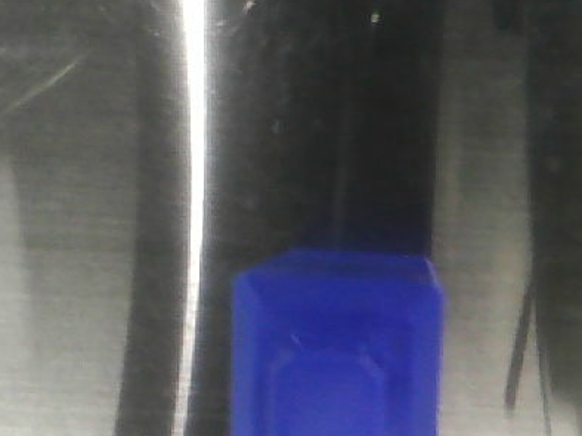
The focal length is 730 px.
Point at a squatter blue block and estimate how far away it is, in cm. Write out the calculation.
Position in the image: (334, 328)
Opposite edges: (232, 363), (438, 372)
Apparent size = sqrt((438 - 232)^2 + (372 - 363)^2) = 206 px
Real size: about 4.6 cm
Distance from the camera = focal length * real size / apparent size = 730 * 4.6 / 206 = 16.3 cm
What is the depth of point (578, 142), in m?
0.216
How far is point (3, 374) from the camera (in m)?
0.228
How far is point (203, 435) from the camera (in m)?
0.229
